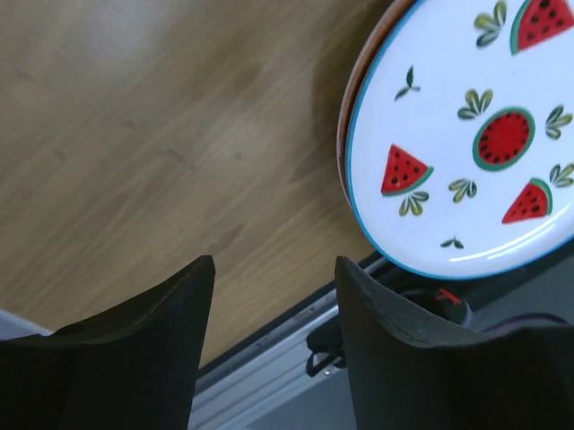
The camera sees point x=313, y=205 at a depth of 26.6 centimeters.
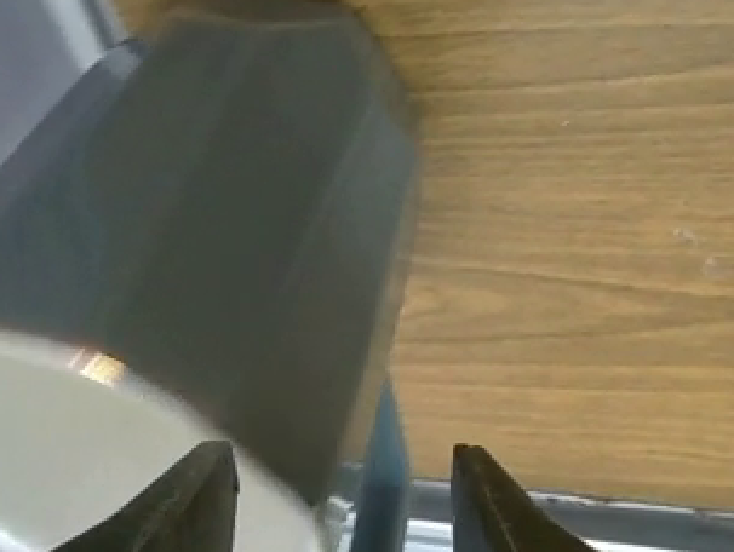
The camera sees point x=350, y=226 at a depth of 16.9 centimeters.
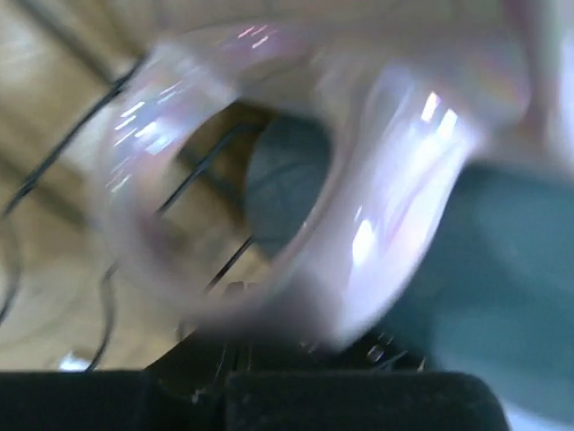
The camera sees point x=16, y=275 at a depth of 14.5 centimeters.
